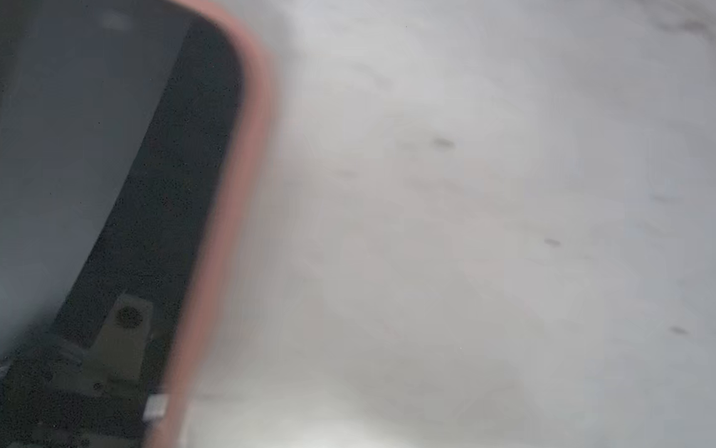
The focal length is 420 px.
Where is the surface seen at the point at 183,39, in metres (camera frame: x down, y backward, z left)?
(-0.034, -0.089, 0.035)

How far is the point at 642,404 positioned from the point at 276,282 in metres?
0.093

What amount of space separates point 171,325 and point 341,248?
0.042 metres

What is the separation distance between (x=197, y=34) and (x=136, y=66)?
1.4 centimetres

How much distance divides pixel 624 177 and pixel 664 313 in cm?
3.3

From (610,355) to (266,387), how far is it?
8.3cm

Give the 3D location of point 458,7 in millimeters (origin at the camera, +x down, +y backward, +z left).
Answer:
(-41, -89, -21)

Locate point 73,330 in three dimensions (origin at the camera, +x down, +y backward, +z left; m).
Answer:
(0.023, -0.096, 0.064)

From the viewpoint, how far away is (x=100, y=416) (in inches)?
3.86

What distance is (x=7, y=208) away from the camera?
3.64 inches

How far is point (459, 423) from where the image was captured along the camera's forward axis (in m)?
0.099

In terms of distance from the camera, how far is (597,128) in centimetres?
9.2

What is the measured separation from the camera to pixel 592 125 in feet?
0.301

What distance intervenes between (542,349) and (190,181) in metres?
0.088

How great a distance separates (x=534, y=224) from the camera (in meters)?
0.094

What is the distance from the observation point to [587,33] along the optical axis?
8.9 cm

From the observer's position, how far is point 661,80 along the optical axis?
90mm

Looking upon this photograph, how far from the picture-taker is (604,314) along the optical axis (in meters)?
0.097
